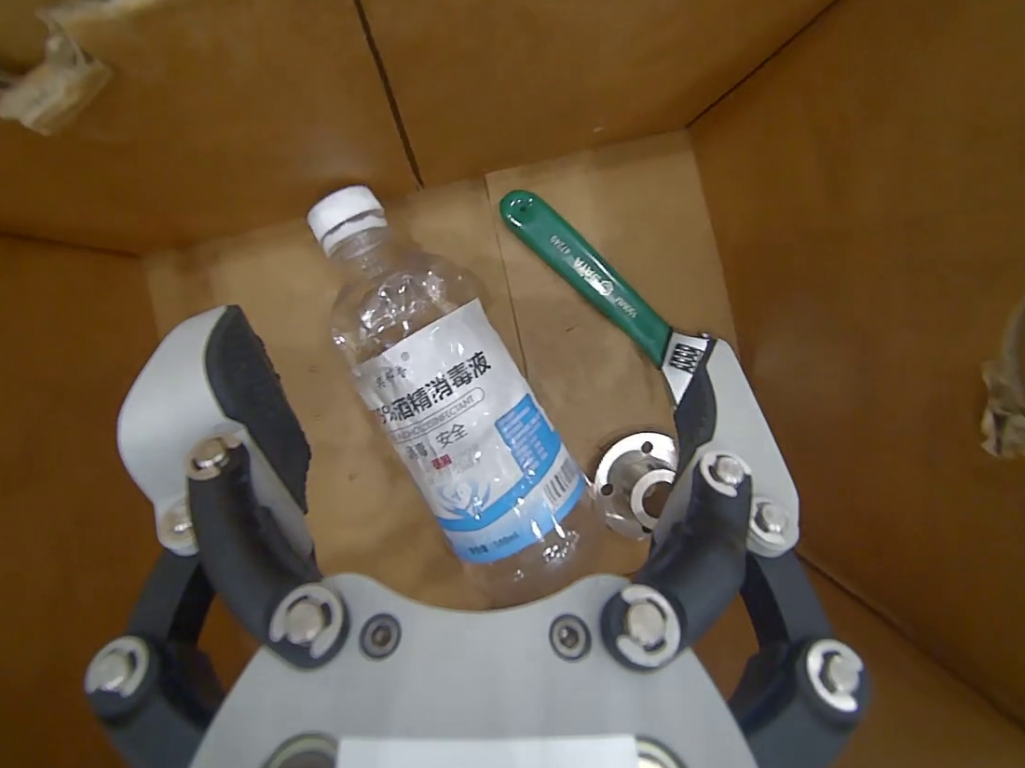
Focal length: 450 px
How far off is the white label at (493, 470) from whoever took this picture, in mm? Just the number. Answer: 163
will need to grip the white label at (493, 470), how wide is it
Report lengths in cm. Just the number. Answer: 5.6
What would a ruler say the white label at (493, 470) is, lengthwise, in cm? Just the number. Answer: 9.0
